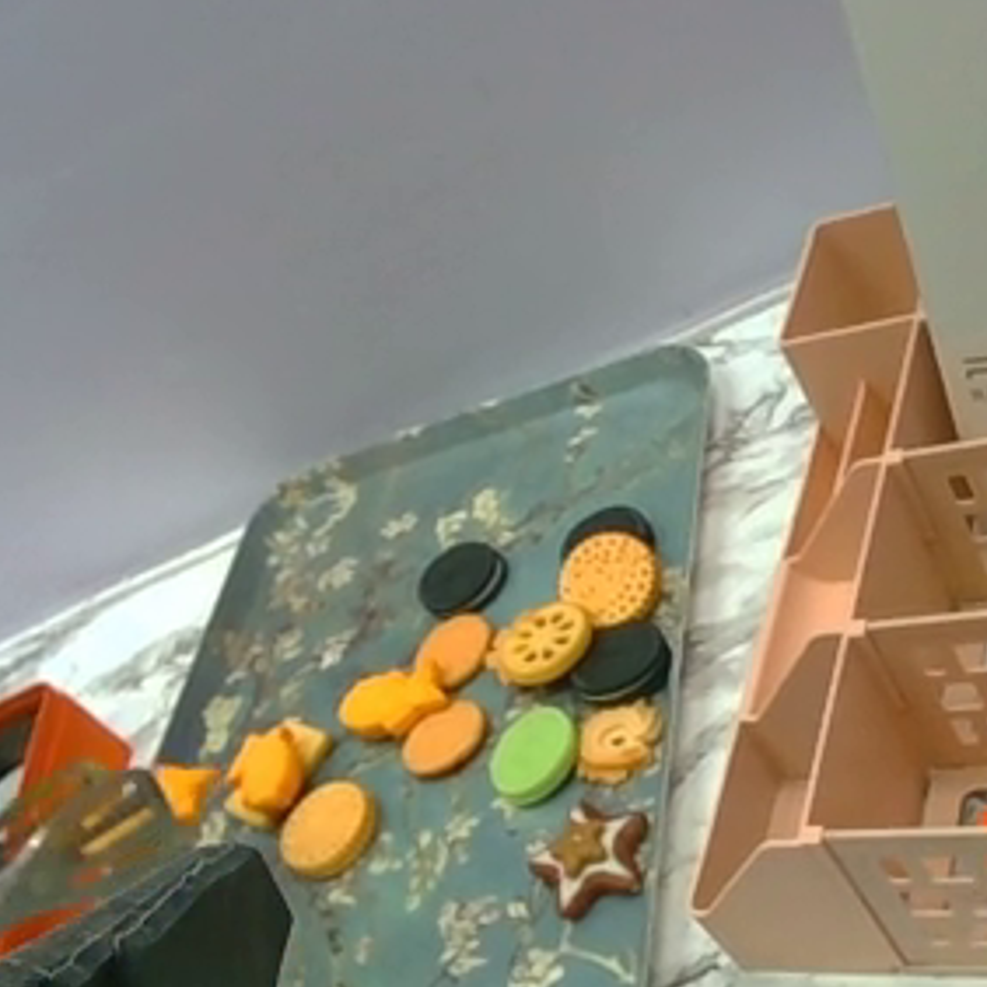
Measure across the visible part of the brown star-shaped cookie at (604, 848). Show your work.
Physical size ≈ 4.6 cm
Opposite edges: (550, 886), (645, 820)
Size in the image = sqrt((645 - 550)^2 + (886 - 820)^2) = 116 px
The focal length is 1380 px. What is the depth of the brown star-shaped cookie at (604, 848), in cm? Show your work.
Distance = focal length * physical size / size in the image = 1380 * 4.6 / 116 = 54.7 cm
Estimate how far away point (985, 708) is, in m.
0.475
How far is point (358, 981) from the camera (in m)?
0.575
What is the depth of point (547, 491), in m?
0.730
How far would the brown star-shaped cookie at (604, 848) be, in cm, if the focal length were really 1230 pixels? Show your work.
Distance = focal length * physical size / size in the image = 1230 * 4.6 / 116 = 48.8 cm
